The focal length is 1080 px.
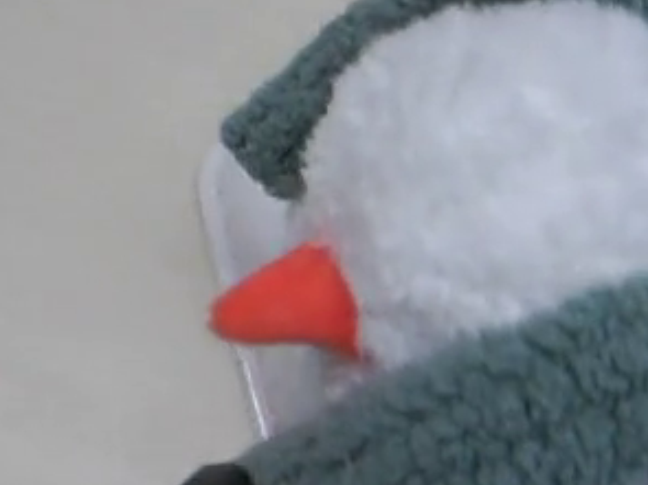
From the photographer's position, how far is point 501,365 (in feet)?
0.56

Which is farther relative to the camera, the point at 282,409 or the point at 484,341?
the point at 282,409

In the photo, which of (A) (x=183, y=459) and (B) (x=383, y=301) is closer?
(B) (x=383, y=301)

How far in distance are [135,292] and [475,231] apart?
22.4 centimetres

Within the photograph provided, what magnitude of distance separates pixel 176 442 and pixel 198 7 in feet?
0.57

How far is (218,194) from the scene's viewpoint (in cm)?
39.9

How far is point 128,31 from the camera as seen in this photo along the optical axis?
433 mm

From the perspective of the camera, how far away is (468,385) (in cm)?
17.3

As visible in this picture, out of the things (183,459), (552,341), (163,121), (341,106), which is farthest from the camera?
(163,121)

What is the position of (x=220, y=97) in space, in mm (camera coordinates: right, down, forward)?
(-38, -54, 416)

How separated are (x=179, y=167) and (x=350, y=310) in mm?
217

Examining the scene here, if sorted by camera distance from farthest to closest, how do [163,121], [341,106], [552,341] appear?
[163,121] > [341,106] > [552,341]

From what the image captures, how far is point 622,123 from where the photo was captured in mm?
185

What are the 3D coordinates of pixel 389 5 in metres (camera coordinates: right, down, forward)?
(0.014, -0.051, 0.235)

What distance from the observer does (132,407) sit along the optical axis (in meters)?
0.37

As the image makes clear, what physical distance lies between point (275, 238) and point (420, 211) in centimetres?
20.5

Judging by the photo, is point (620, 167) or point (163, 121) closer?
point (620, 167)

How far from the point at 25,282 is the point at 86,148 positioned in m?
0.06

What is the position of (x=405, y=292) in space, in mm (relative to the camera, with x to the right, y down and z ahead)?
(14, 9, 188)

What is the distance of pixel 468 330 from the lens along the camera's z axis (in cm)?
18.2

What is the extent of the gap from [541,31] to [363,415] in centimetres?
7.6

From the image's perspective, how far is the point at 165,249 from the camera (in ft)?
1.29

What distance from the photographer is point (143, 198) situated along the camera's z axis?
1.318 ft
